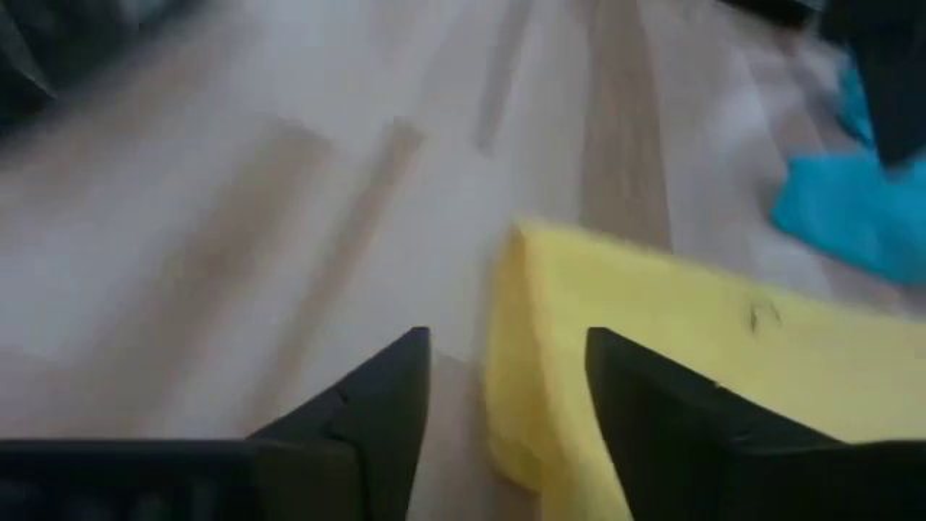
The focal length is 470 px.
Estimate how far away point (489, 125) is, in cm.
21.5
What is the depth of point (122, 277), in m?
0.125
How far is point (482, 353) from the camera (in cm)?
14.4
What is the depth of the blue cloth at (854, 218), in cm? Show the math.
Real size: about 6.0 cm
Edges: (846, 261), (868, 152)
Apparent size = sqrt((868 - 846)^2 + (261 - 152)^2) = 111 px
Distance = focal length * real size / apparent size = 470 * 6.0 / 111 = 25.4 cm
